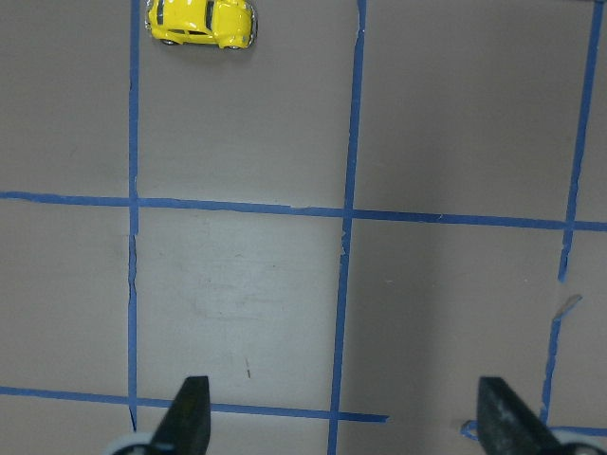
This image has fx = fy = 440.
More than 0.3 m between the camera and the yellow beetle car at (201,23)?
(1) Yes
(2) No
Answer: 1
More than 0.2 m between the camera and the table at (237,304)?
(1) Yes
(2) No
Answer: 1
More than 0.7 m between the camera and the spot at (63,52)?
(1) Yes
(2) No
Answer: 2
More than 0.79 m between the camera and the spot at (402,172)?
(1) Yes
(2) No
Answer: 2
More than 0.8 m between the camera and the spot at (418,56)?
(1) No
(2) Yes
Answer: 1
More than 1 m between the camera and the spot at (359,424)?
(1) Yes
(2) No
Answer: 2
